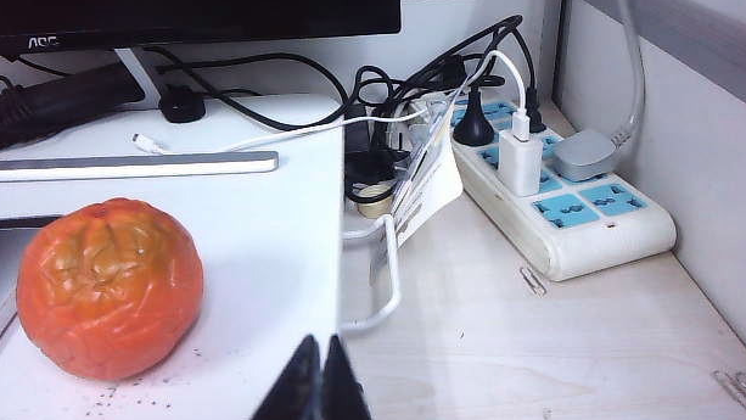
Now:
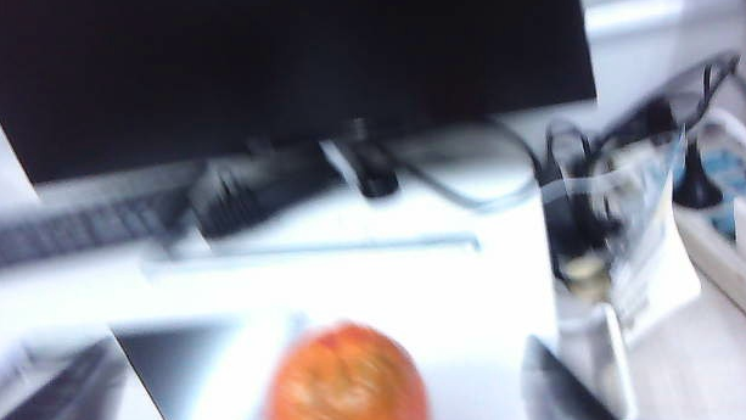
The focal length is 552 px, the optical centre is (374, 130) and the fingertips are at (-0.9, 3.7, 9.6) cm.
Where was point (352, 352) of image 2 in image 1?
[122, 220]
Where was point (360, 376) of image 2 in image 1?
[129, 242]
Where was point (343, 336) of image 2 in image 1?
[114, 206]
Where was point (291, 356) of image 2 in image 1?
[53, 225]
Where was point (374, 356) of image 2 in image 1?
[146, 224]
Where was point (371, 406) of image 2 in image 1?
[138, 269]
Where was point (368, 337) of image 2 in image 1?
[142, 208]
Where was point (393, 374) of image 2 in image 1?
[166, 241]
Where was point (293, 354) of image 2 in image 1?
[56, 224]
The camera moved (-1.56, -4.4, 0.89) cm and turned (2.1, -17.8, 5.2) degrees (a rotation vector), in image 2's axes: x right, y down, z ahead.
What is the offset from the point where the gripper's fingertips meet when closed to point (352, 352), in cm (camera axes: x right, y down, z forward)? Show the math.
Same point in image 1: (122, 220)
Lens distortion: small
With the camera's turn undone = (122, 220) rotated by (-2.1, 17.8, -5.2) degrees = (317, 246)
Parallax in y = 246 − 352 = -106 px
Pixels from centre = 246 − 130 = 116 px
Depth = (focal length × move down − pixels from centre × move ahead) ÷ parallax = (552 × (-4.4) − 116 × 0.89) ÷ (-106) = (-2428.8 − 103.24) ÷ (-106) = -2532.04 ÷ (-106) = 23.9 cm
Right of the camera = (x − centre x) × depth ÷ focal length = (352 − 374) × 23.9 ÷ 552 = -1.0 cm
Down from the camera = (y − centre y) × depth ÷ focal length = (352 − 130) × 23.9 ÷ 552 = 9.6 cm
Offset = (right, down, depth) − fingertips = (-1.0, 9.6, 23.9) − (-0.9, 3.7, 9.6) = (-0.1, 5.9, 14.3) cm
Would the fingertips close on that exact spot? no
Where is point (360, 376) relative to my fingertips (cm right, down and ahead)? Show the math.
Same point in image 1: (129, 242)
Lens distortion: small
With the camera's turn undone = (129, 242) rotated by (-2.1, 17.8, -5.2) degrees = (324, 266)
Parallax in y = 266 − 376 = -110 px
Pixels from centre = 266 − 130 = 136 px
Depth = (focal length × move down − pixels from centre × move ahead) ÷ parallax = (552 × (-4.4) − 136 × 0.89) ÷ (-110) = (-2428.8 − 121.04) ÷ (-110) = -2549.84 ÷ (-110) = 23.2 cm
Right of the camera = (x − centre x) × depth ÷ focal length = (360 − 374) × 23.2 ÷ 552 = -0.6 cm
Down from the camera = (y − centre y) × depth ÷ focal length = (376 − 130) × 23.2 ÷ 552 = 10.3 cm
Offset = (right, down, depth) − fingertips = (-0.6, 10.3, 23.2) − (-0.9, 3.7, 9.6) = (0.3, 6.6, 13.6) cm
Would the fingertips close on that exact spot? no
